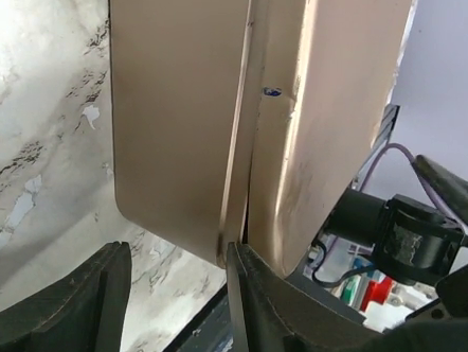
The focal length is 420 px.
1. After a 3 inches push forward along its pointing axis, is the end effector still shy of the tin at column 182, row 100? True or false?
False.
